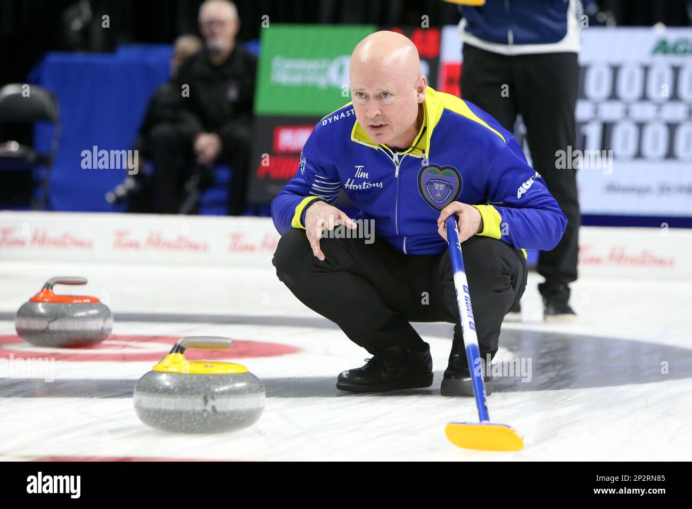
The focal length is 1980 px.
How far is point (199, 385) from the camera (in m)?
3.945
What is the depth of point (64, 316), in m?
6.031
